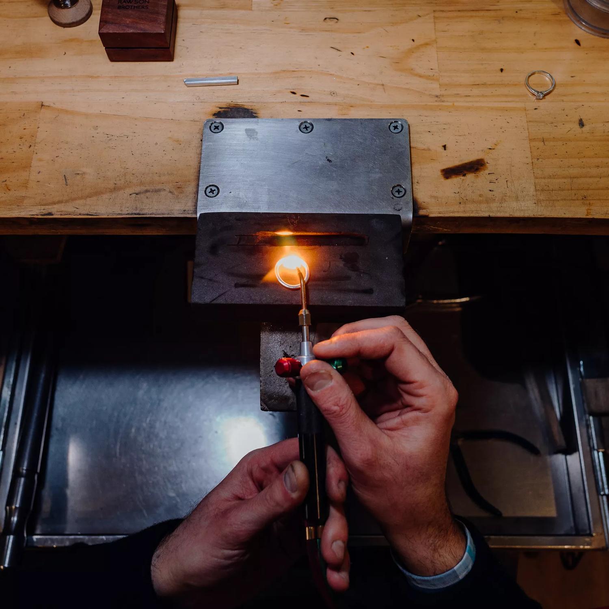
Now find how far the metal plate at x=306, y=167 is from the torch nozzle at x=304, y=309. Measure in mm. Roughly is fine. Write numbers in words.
one hundred nine millimetres
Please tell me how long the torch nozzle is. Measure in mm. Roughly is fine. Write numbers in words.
forty-six millimetres
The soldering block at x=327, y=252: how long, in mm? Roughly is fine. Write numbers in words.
one hundred thirty-seven millimetres
